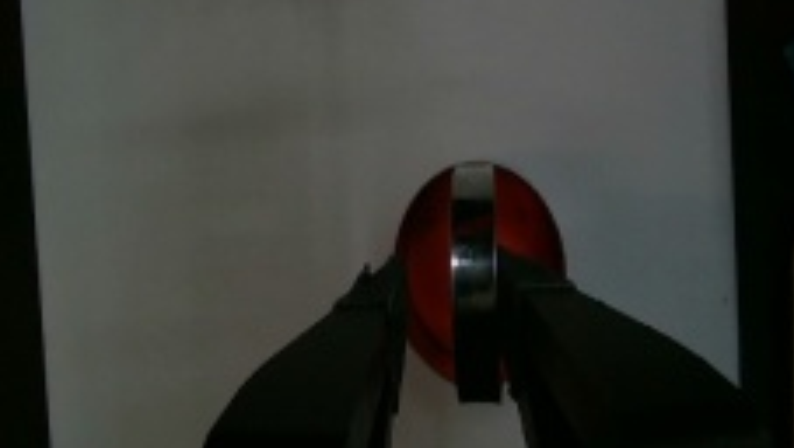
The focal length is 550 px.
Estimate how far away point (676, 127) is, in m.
0.21
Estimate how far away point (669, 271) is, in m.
0.21
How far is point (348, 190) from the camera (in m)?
0.22
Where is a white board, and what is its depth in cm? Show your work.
Position in the image: (176, 85)
Edges: (32, 139), (724, 111)
Apparent size = √((724 - 32)² + (139 - 111)²) = 693 px
True size ≈ 27.7 cm
Distance from the camera = focal length × true size / apparent size = 550 × 27.7 / 693 = 22.0 cm
